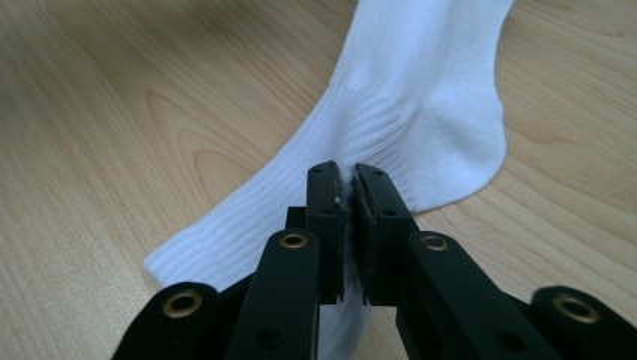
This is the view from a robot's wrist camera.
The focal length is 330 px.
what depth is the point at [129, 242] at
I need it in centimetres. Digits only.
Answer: 12
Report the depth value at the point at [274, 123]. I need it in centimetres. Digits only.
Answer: 15
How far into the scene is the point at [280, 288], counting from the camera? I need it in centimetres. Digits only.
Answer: 6
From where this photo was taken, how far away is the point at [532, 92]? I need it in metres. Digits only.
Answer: 0.16
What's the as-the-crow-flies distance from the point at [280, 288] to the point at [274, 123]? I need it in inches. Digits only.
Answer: 4
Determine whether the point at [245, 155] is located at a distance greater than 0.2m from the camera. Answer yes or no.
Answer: No.
